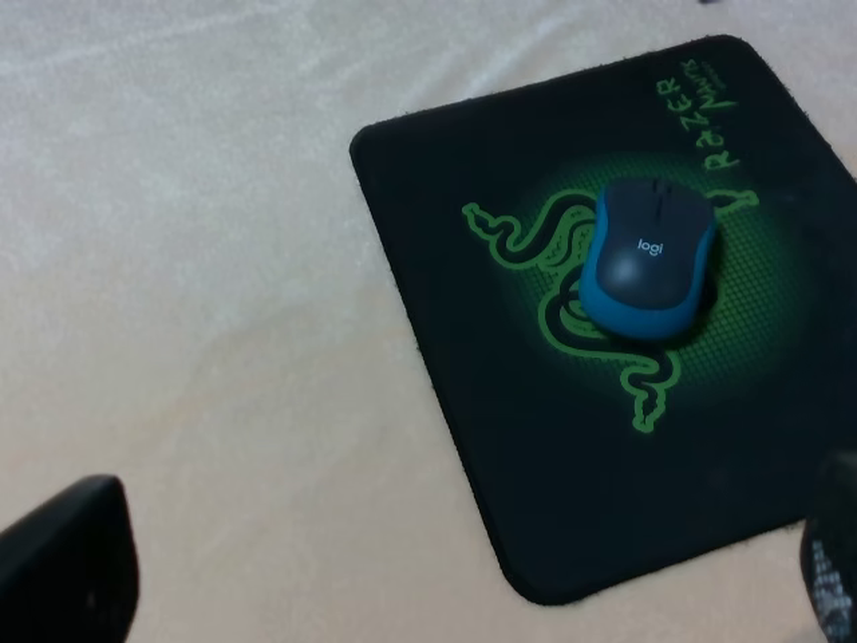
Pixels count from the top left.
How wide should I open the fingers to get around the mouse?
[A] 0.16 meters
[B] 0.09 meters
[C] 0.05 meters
C
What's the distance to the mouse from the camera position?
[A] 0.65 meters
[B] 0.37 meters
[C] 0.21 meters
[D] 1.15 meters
B
